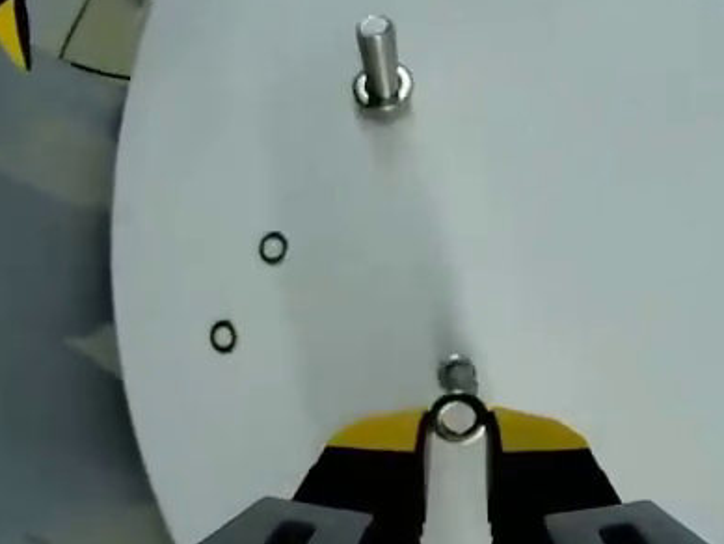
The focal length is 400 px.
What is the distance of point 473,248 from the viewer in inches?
8.03

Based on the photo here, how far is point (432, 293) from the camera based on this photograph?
203mm

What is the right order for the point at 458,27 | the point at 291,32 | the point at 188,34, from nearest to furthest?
the point at 458,27 < the point at 291,32 < the point at 188,34

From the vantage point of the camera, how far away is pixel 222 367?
0.215 meters

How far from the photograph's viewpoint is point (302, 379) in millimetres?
206

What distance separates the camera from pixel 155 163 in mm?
251

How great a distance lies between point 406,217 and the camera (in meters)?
0.213

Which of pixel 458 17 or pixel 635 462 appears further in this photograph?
pixel 458 17

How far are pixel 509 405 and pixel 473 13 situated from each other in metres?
0.261

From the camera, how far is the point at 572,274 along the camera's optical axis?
0.192 m

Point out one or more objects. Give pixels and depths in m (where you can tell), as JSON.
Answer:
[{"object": "large bolt", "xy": [376, 64], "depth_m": 0.182}, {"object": "small bolt", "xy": [456, 377], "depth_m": 0.186}, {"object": "small washer", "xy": [460, 423]}]

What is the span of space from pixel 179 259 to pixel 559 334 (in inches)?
8.90

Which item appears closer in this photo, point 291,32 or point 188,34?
point 291,32

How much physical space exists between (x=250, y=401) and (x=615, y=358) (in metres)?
0.202

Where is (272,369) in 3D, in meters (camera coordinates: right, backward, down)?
(-0.050, -0.210, 0.053)

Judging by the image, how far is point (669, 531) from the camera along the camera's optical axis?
41 millimetres

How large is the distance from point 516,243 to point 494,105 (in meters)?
0.089

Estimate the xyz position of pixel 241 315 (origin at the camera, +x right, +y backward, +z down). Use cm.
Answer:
(-7.0, -21.9, 2.5)
